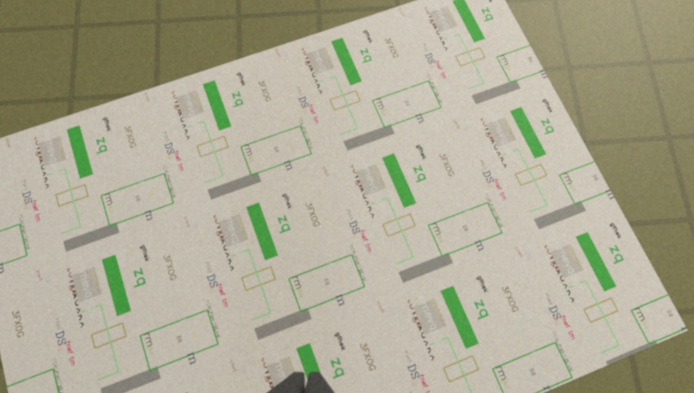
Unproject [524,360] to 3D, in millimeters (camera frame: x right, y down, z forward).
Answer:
(81, 75, 268)

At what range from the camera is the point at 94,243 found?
0.924ft

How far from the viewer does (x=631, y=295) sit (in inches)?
10.92

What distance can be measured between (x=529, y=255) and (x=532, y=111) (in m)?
0.077

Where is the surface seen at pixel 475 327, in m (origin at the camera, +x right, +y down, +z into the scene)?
(0.060, 0.060, 0.272)

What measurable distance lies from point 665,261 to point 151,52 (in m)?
0.281

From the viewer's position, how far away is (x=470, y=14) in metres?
0.323

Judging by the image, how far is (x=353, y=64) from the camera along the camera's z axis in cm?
31.3

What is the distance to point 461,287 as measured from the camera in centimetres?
27.7

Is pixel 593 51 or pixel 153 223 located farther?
pixel 593 51

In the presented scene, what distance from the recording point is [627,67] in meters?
0.315

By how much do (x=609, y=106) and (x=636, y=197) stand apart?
0.166 feet

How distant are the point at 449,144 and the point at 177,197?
0.139 metres

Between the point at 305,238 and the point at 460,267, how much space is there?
75mm

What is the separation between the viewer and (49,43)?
12.39 inches

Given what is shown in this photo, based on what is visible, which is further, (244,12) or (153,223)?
(244,12)

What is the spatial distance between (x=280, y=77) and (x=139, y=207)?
9.8 cm

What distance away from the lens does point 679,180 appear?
29.5 centimetres

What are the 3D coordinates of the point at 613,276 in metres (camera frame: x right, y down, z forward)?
(0.127, 0.038, 0.280)

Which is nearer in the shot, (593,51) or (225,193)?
(225,193)

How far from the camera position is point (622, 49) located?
0.318m
